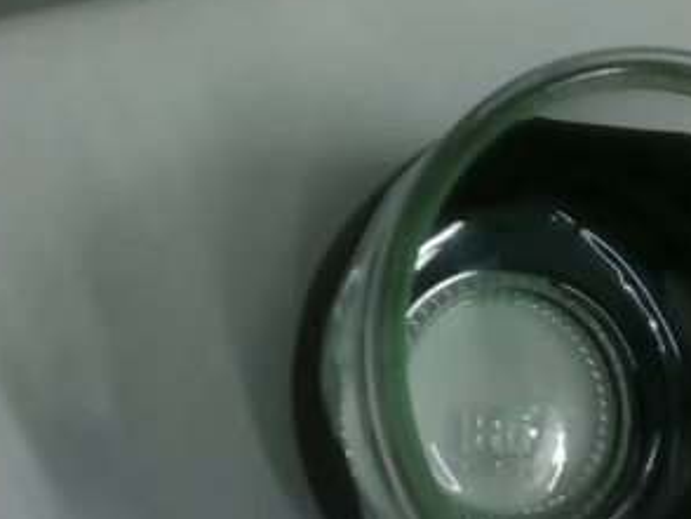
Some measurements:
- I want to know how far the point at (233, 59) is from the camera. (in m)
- That's 0.214 m.
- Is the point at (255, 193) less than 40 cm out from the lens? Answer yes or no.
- yes
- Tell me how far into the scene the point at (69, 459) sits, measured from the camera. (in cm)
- It's about 19.3 cm away.
